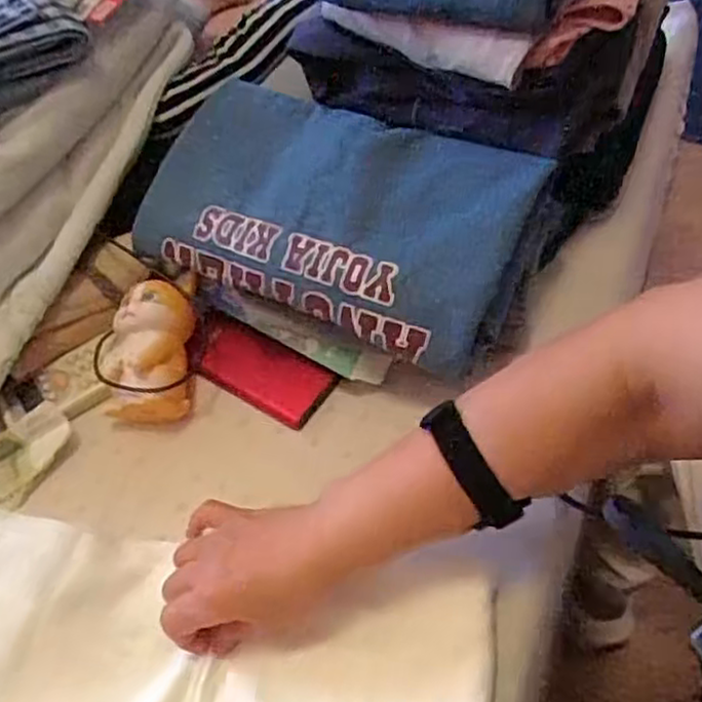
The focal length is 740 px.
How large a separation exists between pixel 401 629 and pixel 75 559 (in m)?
0.227

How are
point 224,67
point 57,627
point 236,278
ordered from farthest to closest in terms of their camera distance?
point 224,67 → point 236,278 → point 57,627

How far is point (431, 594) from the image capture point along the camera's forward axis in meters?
0.471

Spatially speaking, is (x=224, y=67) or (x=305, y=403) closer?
(x=305, y=403)

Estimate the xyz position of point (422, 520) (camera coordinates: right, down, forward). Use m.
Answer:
(0.041, 0.095, 0.423)

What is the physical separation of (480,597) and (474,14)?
395 millimetres

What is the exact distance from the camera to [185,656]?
0.491 m

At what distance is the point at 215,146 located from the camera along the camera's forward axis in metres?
0.635

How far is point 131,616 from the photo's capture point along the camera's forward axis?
1.670ft

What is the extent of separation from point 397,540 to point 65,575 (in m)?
0.238

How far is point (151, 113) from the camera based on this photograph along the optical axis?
708 millimetres

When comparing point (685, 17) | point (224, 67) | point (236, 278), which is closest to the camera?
point (236, 278)

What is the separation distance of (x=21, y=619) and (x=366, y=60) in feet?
1.546

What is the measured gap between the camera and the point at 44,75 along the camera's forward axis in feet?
2.042

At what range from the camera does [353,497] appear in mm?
439

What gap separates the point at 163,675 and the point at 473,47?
1.540 ft

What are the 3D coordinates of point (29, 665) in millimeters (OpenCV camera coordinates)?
(-203, 198, 490)

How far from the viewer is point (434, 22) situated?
51.8 cm

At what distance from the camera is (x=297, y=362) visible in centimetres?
59.8

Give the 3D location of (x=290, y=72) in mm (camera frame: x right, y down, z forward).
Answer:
(-63, -294, 771)

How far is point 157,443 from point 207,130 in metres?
0.266

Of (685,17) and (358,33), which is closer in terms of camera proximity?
(358,33)

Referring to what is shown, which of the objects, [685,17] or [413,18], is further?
[685,17]
